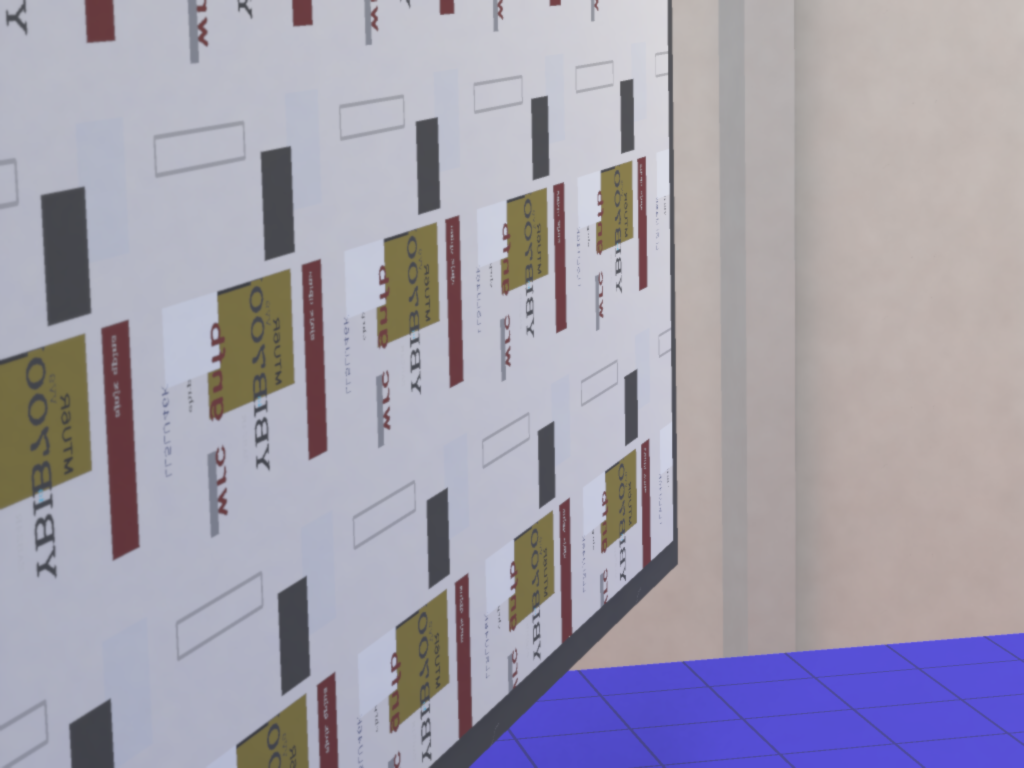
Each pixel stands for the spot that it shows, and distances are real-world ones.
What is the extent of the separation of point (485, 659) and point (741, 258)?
92.74 inches

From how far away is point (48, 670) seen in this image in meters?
0.446

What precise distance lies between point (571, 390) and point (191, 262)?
0.277m

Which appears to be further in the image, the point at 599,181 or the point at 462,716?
the point at 599,181

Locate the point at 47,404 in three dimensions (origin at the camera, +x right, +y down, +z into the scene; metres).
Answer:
(-0.083, 0.004, 0.443)

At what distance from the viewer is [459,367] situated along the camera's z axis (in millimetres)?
659

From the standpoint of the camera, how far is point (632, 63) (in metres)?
0.817

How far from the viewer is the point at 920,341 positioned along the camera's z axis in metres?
2.995

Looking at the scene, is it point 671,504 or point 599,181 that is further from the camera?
point 671,504

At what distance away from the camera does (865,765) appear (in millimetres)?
956

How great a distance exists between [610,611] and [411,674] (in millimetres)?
193

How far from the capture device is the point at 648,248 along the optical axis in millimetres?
845

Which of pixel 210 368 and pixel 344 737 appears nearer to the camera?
pixel 210 368

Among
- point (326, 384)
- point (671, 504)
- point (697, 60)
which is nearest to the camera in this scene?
point (326, 384)

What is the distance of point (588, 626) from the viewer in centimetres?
78.9

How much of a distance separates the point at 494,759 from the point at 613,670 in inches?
5.16

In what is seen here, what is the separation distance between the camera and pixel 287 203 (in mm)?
544

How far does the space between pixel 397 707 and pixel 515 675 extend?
0.098 metres

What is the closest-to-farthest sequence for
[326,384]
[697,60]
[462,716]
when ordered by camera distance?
1. [326,384]
2. [462,716]
3. [697,60]

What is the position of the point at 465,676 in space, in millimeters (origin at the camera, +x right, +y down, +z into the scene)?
(-13, 80, 672)

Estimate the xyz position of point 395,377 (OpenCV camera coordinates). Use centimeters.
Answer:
(-2.9, -0.2, 61.2)

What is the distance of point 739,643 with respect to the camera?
3.114 metres

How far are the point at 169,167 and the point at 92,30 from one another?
0.041 metres
